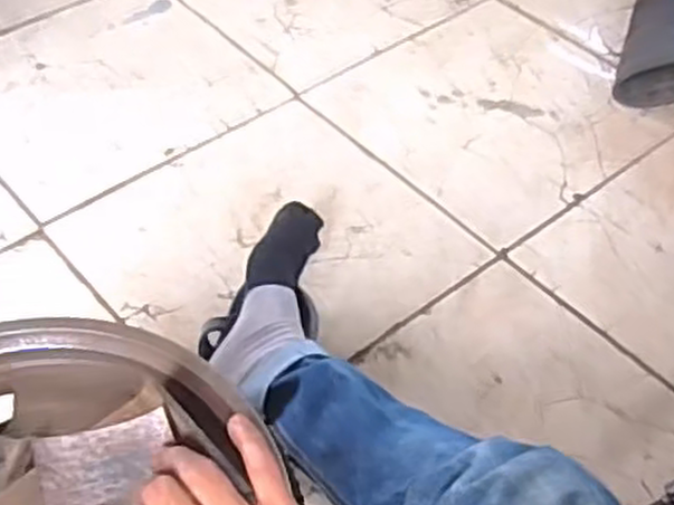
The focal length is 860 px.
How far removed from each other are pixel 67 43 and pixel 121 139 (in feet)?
0.857

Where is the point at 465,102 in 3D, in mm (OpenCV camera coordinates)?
(187, -213, 1250)

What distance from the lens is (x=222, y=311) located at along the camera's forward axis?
3.273ft

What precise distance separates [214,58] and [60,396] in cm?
86.2

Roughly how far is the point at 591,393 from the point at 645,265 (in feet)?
0.684

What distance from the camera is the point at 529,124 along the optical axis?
120.4cm

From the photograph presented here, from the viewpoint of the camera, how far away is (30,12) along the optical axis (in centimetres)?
143.3

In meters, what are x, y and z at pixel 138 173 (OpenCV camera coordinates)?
(-0.261, -0.101, 1.160)

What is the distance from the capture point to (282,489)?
415mm

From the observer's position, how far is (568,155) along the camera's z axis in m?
1.172

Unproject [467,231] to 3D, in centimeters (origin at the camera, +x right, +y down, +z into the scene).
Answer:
(16.6, -2.4, 108.7)

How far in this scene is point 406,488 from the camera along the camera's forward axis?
0.629 metres

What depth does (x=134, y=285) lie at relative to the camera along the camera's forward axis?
40.35 inches

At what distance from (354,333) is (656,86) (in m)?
0.594

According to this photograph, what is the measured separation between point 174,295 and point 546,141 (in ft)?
1.785

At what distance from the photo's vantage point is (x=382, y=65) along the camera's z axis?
130.4 cm

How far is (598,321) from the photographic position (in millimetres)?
988
